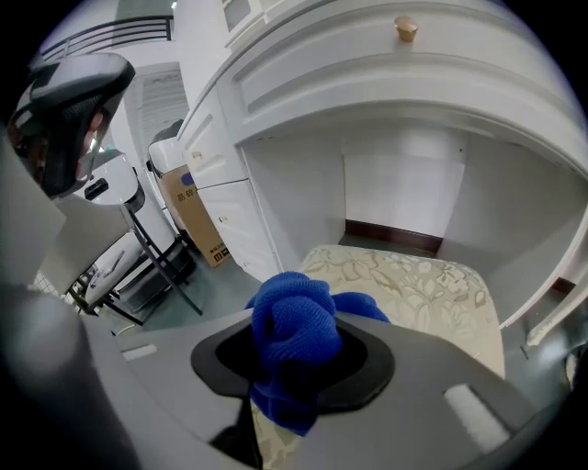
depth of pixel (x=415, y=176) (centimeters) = 49.6
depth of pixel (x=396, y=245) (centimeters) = 71.8
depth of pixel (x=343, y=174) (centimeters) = 69.4
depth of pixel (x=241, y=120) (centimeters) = 19.2
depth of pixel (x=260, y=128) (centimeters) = 18.3
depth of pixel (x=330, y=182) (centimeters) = 59.1
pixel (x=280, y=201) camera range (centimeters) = 37.4
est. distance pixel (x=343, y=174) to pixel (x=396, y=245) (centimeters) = 51.8
